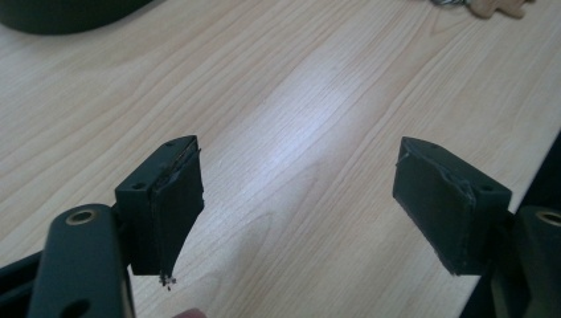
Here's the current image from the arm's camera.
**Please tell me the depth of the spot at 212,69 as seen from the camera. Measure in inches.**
about 8 inches

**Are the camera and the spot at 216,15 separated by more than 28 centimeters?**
no

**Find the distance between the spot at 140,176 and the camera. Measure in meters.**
about 0.08 meters

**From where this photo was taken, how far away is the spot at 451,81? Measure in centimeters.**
about 19 centimeters

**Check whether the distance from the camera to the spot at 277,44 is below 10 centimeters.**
no

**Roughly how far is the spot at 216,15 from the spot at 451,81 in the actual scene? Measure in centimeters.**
about 18 centimeters

